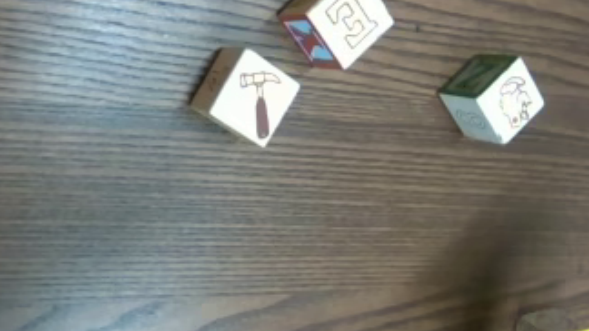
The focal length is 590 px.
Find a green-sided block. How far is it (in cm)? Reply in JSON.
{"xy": [489, 99], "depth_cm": 27.4}
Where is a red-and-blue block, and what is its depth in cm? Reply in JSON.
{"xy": [339, 17], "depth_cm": 24.0}
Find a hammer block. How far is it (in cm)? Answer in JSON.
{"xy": [253, 93], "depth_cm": 23.8}
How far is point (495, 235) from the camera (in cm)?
34.0
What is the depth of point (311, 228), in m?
0.300
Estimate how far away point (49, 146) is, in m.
0.248
